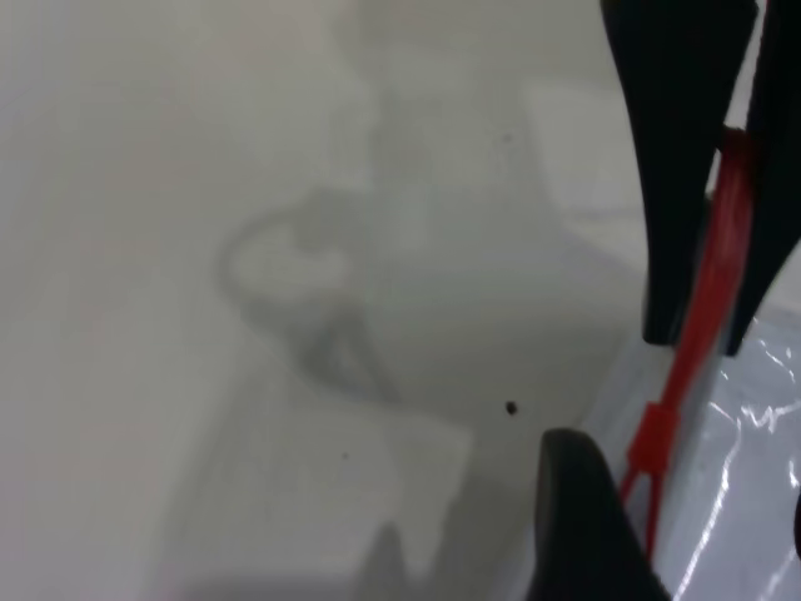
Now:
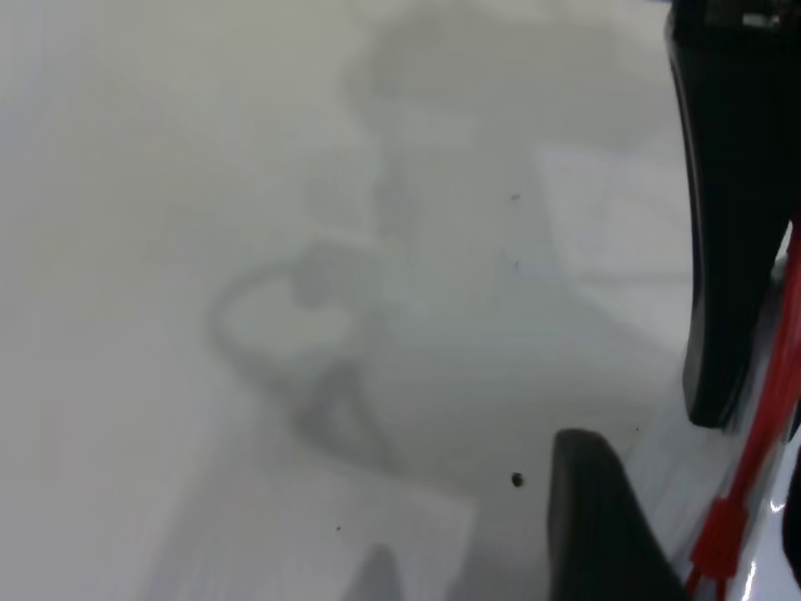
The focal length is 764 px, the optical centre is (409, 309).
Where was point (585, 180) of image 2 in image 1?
[574, 120]
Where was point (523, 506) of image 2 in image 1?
[517, 432]
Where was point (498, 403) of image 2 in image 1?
[492, 338]
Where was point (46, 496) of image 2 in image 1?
[76, 437]
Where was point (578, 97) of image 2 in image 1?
[567, 35]
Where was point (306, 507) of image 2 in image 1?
[314, 439]
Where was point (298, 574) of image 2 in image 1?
[309, 499]
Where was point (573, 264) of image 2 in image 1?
[563, 203]
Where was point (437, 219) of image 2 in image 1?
[430, 165]
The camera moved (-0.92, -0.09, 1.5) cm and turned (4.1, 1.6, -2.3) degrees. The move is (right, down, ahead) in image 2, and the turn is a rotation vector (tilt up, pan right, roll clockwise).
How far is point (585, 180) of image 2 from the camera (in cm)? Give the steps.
Same point in image 1: (574, 120)
Lens distortion: small
Corrected for the turn = (574, 120) rotated by (-4.1, -1.6, 2.3) degrees = (556, 184)
Disparity in x = 556 - 585 = -29 px
Pixels from centre = 556 - 409 = 147 px
Depth = (focal length * move right - pixels from centre * move ahead) / disparity = (764 * (-0.92) - 147 * 1.5) / (-29) = (-702.88 - 220.5) / (-29) = -923.38 / (-29) = 31.8 cm
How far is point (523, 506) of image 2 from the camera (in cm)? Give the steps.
Same point in image 1: (517, 432)
Lens distortion: small
Corrected for the turn = (517, 432) rotated by (-4.1, -1.6, 2.3) degrees = (491, 492)
Disparity in x = 491 - 523 = -32 px
Pixels from centre = 491 - 409 = 82 px
Depth = (focal length * move right - pixels from centre * move ahead) / disparity = (764 * (-0.92) - 82 * 1.5) / (-32) = (-702.88 - 123) / (-32) = -825.88 / (-32) = 25.8 cm
